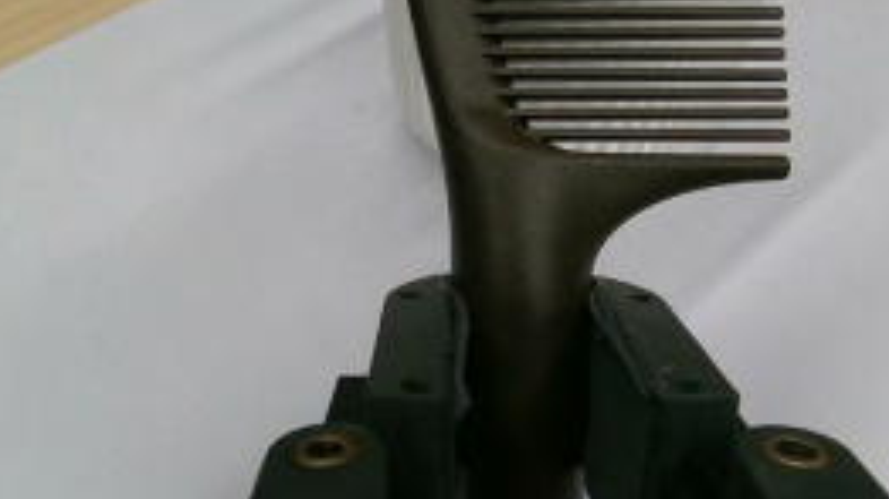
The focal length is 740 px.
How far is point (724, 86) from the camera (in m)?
0.099
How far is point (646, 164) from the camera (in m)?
0.098
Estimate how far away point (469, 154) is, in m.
0.098
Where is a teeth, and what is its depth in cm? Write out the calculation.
Pixel: (629, 35)
Edge pixels: (487, 45), (779, 42)
Span in pixels = √((779 − 487)² + (45 − 42)²) = 292 px
Physical span ≈ 4.0 cm
Depth = focal length × physical span / span in pixels = 740 × 4.0 / 292 = 10.1 cm
